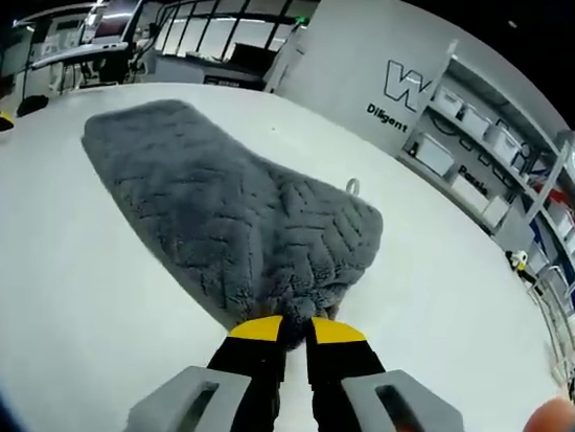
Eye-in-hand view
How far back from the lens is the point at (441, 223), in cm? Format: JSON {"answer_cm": 45.5}
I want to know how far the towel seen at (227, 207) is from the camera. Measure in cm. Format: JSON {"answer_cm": 17.2}
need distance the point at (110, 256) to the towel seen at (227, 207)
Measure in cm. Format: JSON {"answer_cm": 10.0}
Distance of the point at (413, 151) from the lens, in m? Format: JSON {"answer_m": 1.908}
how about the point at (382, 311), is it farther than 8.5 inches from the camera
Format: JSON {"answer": false}
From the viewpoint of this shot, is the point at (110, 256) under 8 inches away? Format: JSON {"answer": true}
